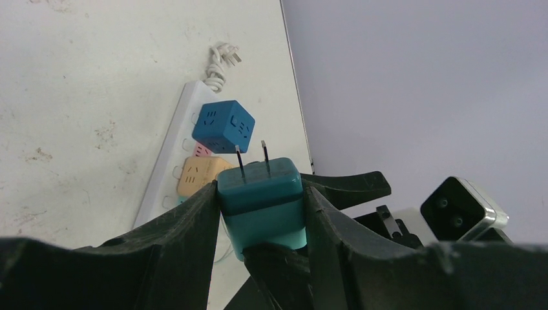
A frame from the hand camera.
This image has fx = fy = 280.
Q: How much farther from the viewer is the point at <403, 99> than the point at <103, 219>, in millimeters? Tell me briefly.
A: 373 mm.
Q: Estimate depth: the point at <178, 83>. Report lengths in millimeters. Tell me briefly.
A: Close to 421 mm.
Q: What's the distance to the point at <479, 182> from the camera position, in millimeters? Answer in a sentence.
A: It's about 682 mm away.
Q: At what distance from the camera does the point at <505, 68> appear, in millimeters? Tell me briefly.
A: Looks like 582 mm.
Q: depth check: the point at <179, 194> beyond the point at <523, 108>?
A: no
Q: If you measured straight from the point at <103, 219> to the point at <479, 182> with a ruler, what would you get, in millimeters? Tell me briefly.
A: Somewhere around 793 mm.
